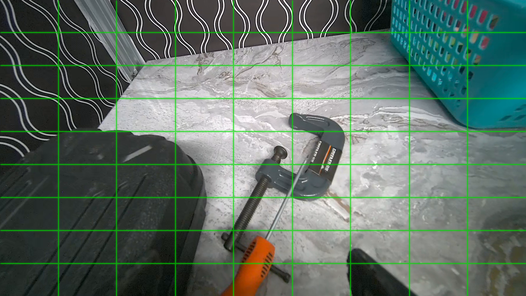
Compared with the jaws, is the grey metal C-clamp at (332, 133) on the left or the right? right
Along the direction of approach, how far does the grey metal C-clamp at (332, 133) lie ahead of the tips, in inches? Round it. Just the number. 5
